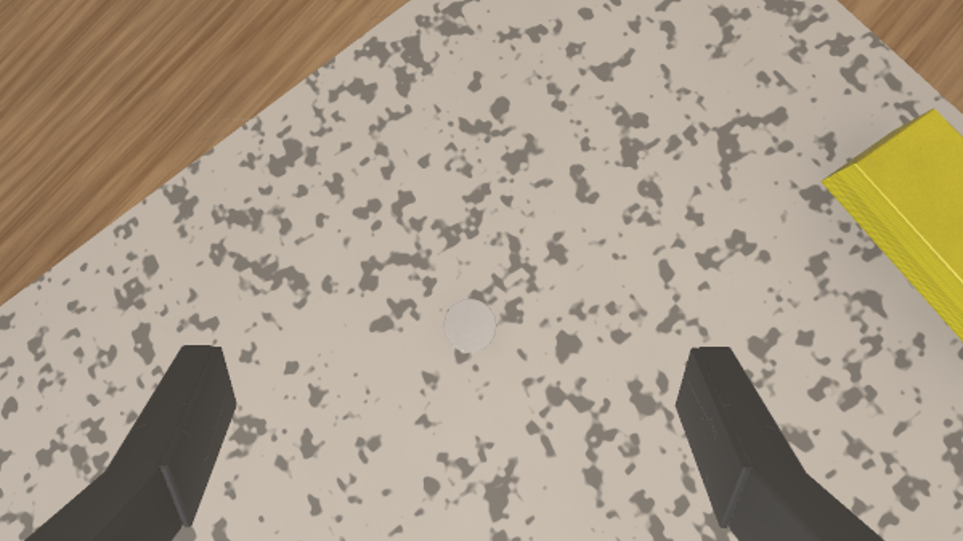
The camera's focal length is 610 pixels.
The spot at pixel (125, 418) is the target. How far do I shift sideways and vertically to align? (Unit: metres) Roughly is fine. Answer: Left: 0.13 m, down: 0.10 m
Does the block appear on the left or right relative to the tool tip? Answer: Right
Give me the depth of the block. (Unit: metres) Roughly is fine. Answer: Approximately 0.20 m
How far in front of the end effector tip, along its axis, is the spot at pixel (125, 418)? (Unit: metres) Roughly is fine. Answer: Approximately 0.07 m
